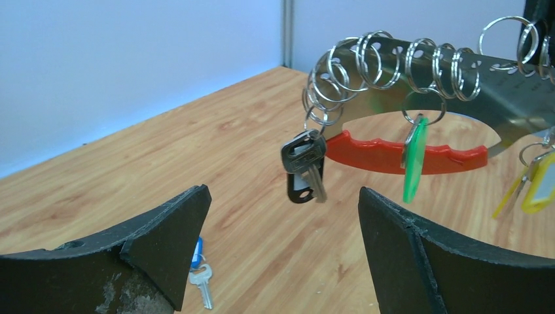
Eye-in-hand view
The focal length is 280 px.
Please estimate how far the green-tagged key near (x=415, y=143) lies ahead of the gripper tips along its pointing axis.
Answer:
16 mm
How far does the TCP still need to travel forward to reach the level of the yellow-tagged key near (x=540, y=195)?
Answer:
13 mm
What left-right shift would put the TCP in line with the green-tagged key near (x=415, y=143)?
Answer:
right by 69 mm
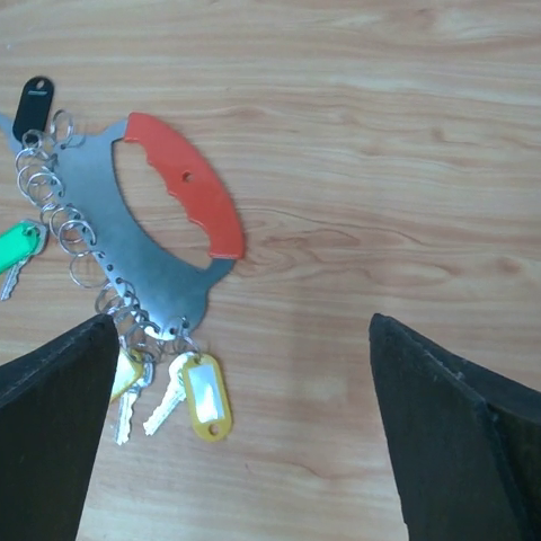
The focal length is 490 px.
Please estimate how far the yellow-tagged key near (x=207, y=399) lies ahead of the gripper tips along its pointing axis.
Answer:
35 mm
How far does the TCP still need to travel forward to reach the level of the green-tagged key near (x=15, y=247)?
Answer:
122 mm
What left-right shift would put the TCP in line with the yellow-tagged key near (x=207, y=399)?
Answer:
left by 15 mm
